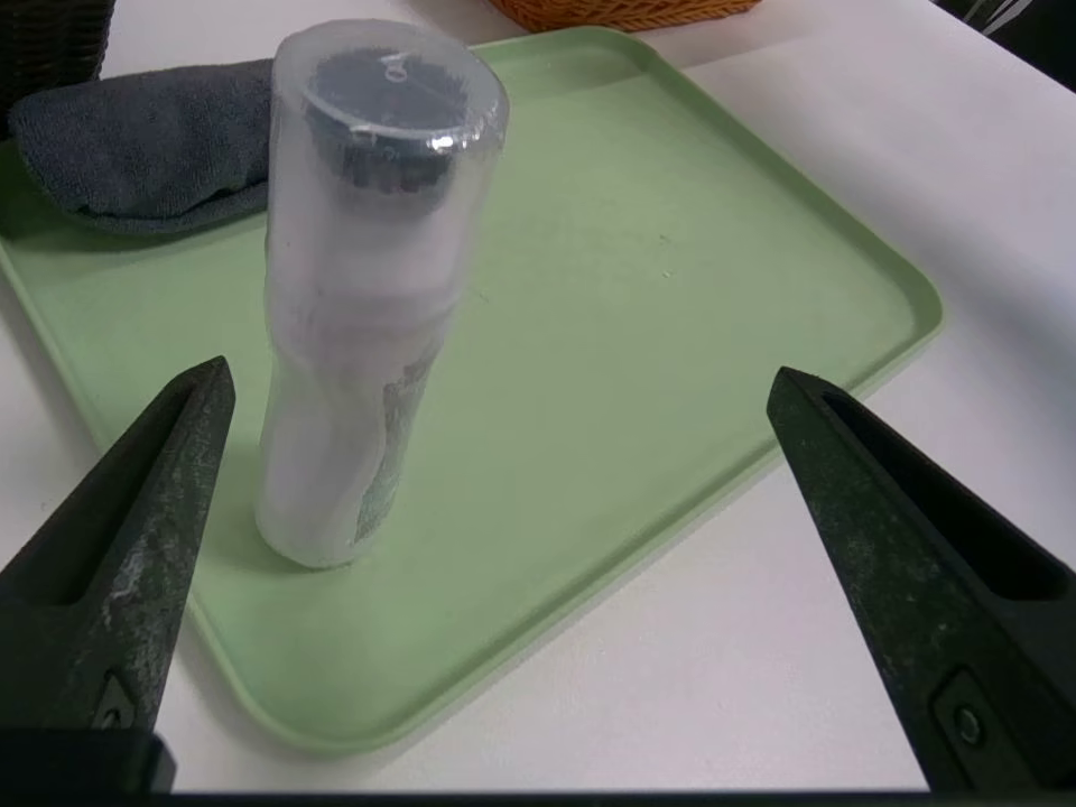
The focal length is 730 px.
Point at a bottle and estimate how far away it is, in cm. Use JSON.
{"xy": [391, 102], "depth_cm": 11.1}
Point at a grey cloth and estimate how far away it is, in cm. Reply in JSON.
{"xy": [142, 144], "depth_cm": 25.3}
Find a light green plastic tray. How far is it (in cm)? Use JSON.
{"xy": [680, 272], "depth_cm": 34.4}
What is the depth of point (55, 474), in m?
0.23
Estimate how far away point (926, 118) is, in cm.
50.8
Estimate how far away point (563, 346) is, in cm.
29.9
